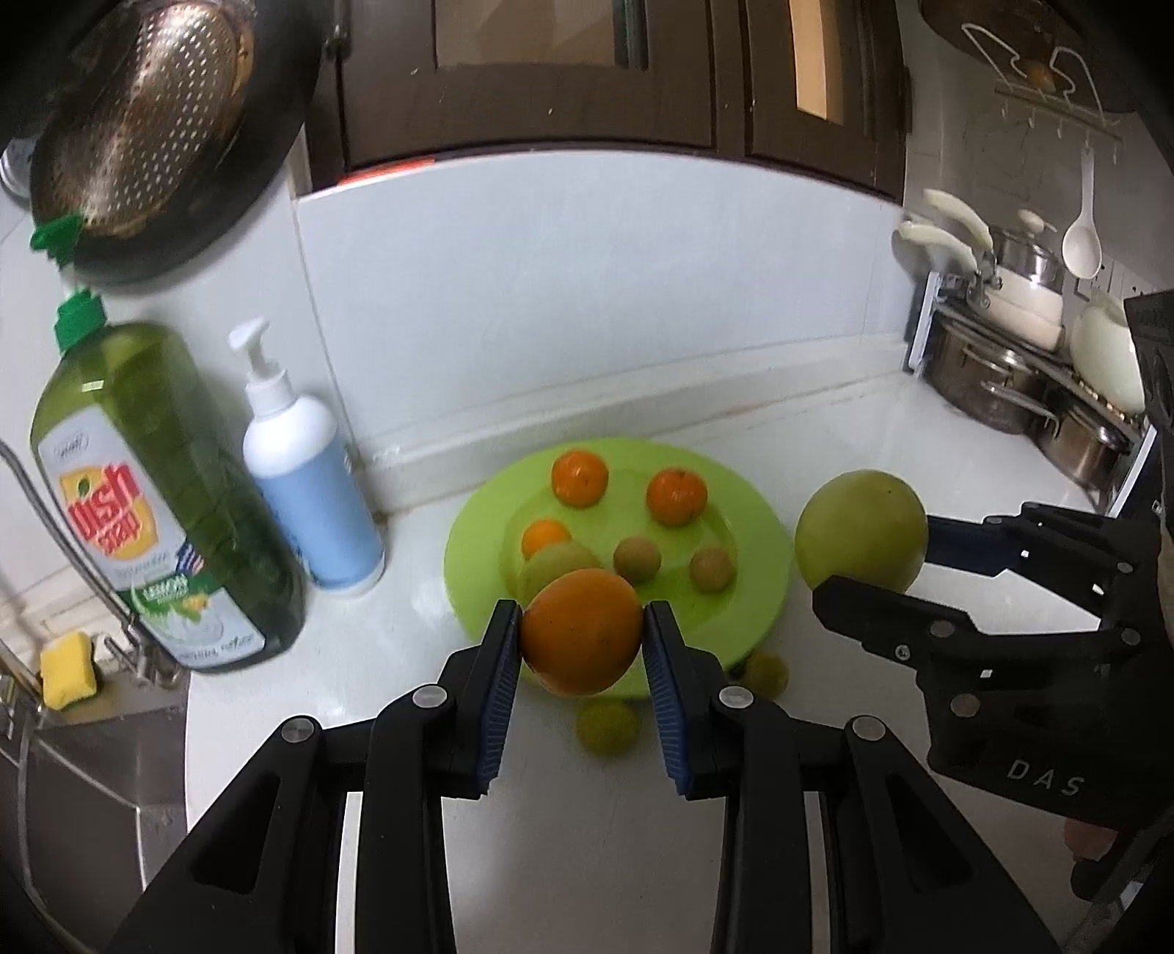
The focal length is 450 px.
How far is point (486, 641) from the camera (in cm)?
9.7
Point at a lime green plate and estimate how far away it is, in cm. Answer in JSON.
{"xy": [727, 624], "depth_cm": 23.5}
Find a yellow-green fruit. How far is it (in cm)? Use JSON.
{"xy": [862, 528], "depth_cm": 11.7}
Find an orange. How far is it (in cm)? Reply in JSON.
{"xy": [585, 624], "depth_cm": 10.4}
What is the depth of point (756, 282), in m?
0.369
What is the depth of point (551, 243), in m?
0.281
